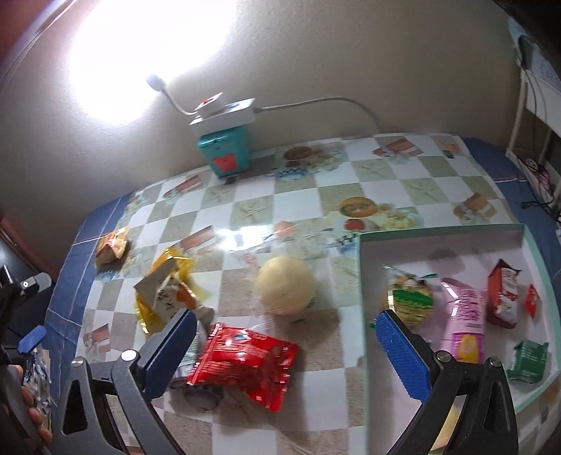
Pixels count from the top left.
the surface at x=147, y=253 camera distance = 31.1cm
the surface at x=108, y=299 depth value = 27.2cm
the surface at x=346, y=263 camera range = 23.3cm
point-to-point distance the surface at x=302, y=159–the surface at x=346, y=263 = 22.4cm
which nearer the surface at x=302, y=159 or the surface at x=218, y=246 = the surface at x=218, y=246
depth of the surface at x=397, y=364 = 7.8cm
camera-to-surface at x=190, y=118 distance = 34.2cm
